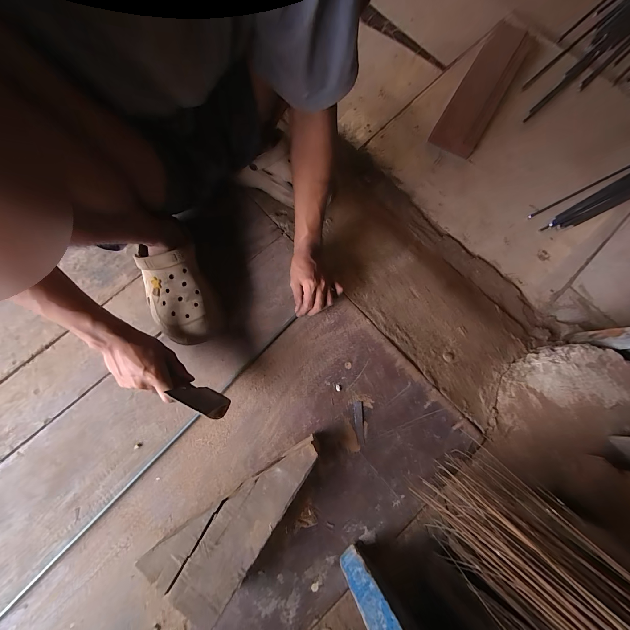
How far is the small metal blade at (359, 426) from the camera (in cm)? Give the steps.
Edges: (358, 400), (360, 445)
True size ≈ 8.0 cm
Apparent size = √((360 - 358)² + (445 - 400)²) = 45 px
Focal length ≈ 270 px
Depth = focal length × true size / apparent size = 270 × 8.0 / 45 = 48.0 cm
